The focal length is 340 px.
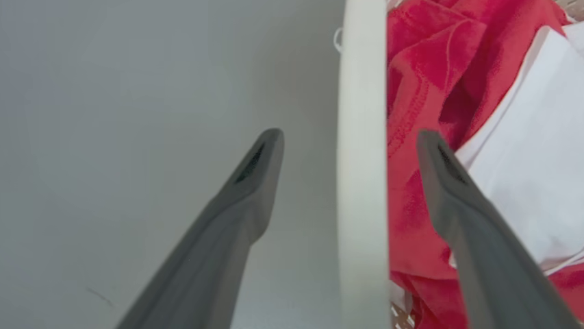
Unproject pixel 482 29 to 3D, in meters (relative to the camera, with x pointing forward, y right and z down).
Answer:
(0.124, 0.079, -0.056)

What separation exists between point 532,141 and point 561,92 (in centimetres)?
2.5

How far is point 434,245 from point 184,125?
0.184m

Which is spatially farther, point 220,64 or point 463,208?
point 220,64

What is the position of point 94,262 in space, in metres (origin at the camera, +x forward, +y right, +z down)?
(0.231, -0.123, 0.060)

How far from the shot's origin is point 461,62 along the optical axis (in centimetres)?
12.6

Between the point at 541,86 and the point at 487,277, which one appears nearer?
the point at 487,277

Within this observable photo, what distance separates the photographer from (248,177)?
0.283 feet

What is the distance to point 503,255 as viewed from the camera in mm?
58

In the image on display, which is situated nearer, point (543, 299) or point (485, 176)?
point (543, 299)

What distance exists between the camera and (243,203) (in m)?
0.079

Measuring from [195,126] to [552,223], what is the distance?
0.222 metres

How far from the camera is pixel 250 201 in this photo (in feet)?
0.261

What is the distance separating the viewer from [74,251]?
0.758 ft

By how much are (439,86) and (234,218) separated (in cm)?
9.6

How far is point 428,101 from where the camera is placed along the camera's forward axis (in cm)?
12.2

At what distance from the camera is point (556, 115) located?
0.433 feet
